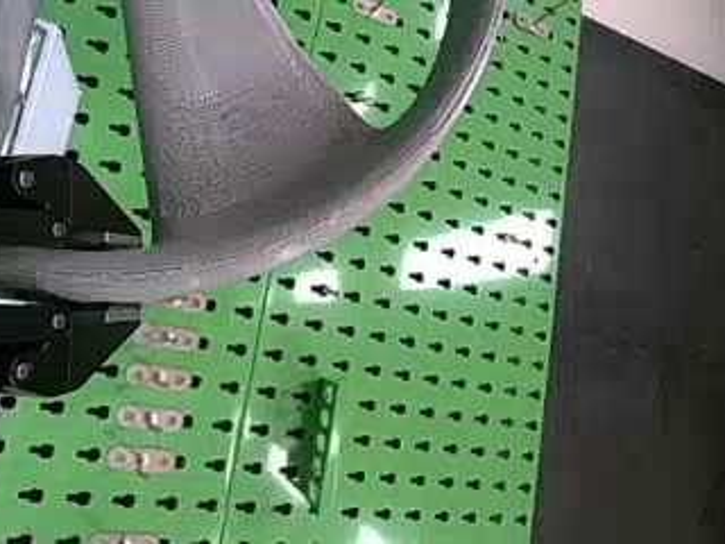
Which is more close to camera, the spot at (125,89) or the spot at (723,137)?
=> The spot at (125,89)
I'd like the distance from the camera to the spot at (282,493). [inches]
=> 25.3 inches
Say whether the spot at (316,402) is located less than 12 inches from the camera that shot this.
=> No
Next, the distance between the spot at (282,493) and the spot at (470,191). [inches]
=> 21.2 inches
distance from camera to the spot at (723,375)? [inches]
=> 44.1 inches
